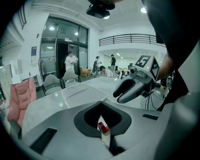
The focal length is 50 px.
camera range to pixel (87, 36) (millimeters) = 3599
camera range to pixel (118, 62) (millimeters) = 7231
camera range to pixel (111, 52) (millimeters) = 5881
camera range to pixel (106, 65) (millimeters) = 7076
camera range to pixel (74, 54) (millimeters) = 3173
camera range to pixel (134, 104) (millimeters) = 283
